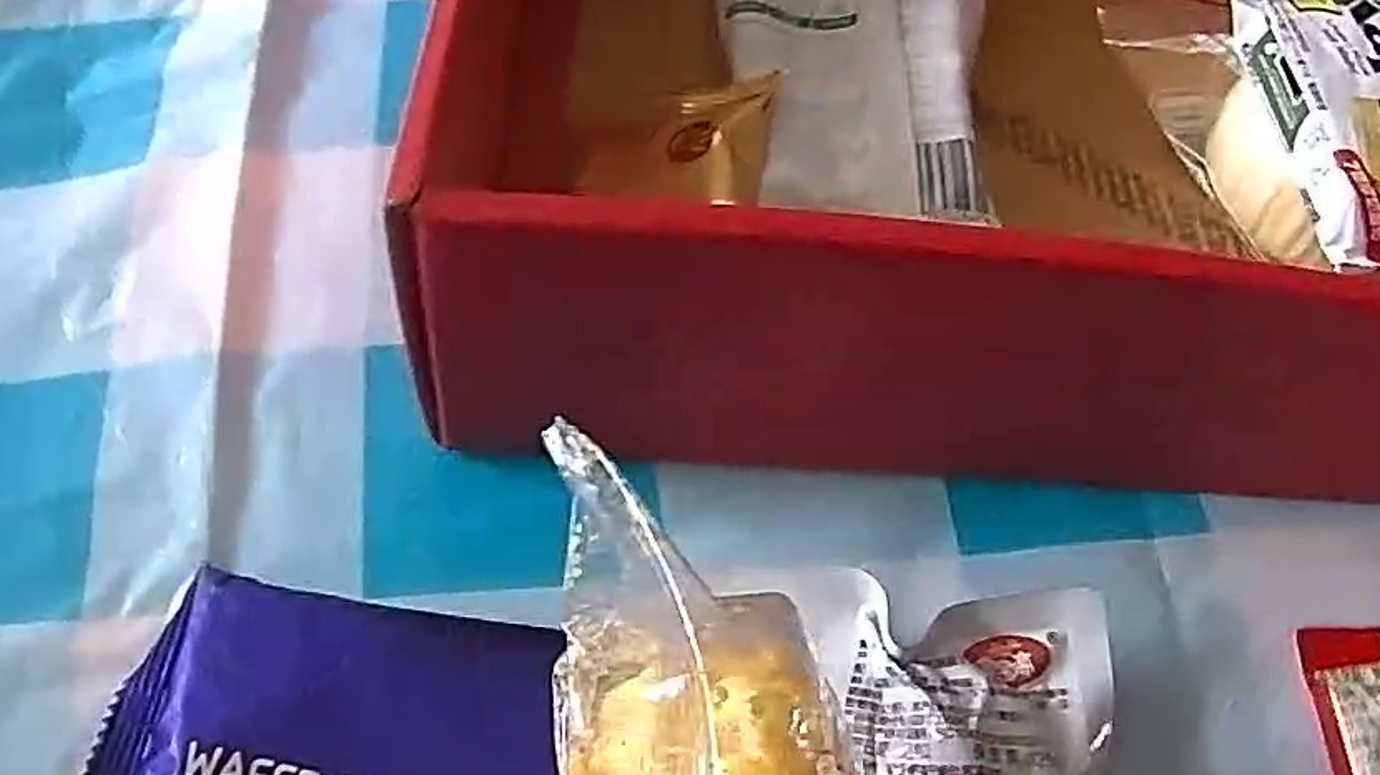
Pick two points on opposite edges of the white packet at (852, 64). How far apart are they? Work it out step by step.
Real span ≈ 5.2 cm
Endpoints: (731, 62), (974, 66)
Span in the image = √((974 - 731)² + (66 - 62)²) = 243 px
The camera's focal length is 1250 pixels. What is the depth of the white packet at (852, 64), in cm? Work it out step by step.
Distance = focal length · real span / span in the image = 1250 · 5.2 / 243 = 26.7 cm
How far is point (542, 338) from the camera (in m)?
0.194
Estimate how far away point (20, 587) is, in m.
0.205
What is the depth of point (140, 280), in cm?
23.4
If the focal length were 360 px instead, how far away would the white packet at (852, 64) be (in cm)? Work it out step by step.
Distance = focal length · real span / span in the image = 360 · 5.2 / 243 = 7.7 cm
